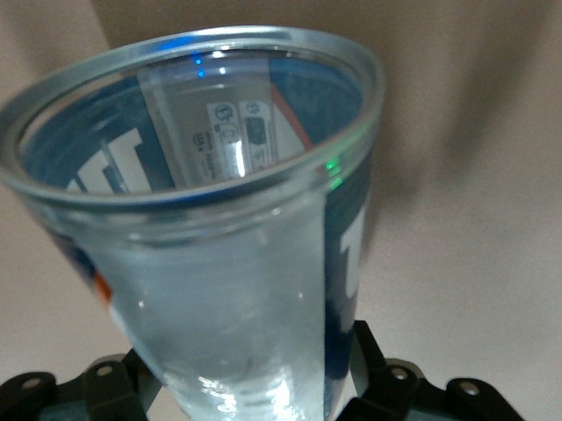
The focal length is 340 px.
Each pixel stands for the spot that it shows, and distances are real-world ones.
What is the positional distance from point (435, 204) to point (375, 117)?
5.1 centimetres

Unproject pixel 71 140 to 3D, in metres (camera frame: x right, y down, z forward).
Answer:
(-0.068, -0.024, 0.109)

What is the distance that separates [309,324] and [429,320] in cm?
12.6

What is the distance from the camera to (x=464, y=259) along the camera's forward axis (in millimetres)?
163

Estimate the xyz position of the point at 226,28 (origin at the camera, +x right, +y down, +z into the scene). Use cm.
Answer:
(-1.7, -5.4, 9.9)

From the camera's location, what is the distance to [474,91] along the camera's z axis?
0.107 meters

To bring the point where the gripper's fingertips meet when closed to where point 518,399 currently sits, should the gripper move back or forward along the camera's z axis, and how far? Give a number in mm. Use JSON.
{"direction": "forward", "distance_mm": 129}

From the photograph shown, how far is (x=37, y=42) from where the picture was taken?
0.096 m

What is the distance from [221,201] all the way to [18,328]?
0.672ft

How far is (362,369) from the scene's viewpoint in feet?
0.414

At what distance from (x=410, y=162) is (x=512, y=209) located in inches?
2.13

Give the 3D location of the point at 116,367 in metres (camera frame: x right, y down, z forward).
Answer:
(-0.054, 0.049, 0.108)

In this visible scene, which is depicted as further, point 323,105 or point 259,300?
point 323,105

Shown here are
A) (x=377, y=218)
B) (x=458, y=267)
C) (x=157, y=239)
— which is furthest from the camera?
(x=458, y=267)

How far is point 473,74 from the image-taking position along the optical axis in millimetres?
104

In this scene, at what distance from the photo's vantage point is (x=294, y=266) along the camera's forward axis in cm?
9.0

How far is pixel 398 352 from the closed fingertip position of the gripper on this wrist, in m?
0.114

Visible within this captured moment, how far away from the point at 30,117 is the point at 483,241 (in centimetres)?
18.2

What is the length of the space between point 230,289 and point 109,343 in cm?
17.7

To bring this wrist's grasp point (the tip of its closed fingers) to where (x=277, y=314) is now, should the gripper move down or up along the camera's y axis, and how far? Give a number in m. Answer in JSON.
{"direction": "up", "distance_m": 0.034}

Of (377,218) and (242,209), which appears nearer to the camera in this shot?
(242,209)

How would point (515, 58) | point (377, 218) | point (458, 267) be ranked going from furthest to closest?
point (458, 267) → point (377, 218) → point (515, 58)

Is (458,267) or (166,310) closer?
(166,310)

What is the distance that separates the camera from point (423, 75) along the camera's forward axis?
10.4 cm

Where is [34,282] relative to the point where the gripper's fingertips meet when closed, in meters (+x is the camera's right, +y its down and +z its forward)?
(-0.118, -0.027, 0.009)

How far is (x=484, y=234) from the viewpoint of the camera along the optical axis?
5.99 inches

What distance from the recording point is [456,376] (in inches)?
10.16
